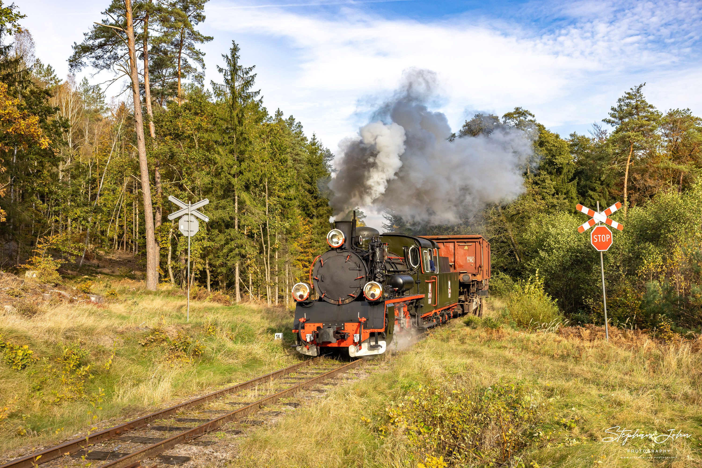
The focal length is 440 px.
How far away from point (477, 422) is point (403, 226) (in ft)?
45.2

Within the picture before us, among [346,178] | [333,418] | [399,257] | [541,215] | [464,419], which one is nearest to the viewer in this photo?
[464,419]

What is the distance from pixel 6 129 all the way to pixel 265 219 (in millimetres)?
11409

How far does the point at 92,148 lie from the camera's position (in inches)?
1403

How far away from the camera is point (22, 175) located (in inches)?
721

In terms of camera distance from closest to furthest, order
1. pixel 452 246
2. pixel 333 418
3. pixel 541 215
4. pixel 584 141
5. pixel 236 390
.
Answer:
pixel 333 418, pixel 236 390, pixel 452 246, pixel 541 215, pixel 584 141

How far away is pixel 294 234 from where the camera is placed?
28.2 metres

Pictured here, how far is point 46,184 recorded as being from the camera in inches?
775

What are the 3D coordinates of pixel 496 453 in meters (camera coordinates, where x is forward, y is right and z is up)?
(4.34, 1.43, -2.17)

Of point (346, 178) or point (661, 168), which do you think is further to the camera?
point (661, 168)

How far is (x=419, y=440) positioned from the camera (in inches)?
180

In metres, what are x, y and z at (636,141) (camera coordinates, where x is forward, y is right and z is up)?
(29.27, 19.05, 6.16)

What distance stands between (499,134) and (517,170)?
217cm

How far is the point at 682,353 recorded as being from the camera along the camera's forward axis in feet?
26.8

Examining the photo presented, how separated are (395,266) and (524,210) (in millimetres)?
23769

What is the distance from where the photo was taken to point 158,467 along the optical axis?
4.39 metres

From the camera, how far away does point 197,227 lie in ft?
35.6

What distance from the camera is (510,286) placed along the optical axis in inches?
1117

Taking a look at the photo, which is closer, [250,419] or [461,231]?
[250,419]

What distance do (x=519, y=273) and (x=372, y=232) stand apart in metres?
25.2

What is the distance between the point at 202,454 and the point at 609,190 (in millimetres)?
37922

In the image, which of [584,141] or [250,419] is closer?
[250,419]

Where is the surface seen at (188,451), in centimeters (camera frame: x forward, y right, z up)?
(484, -179, -240)
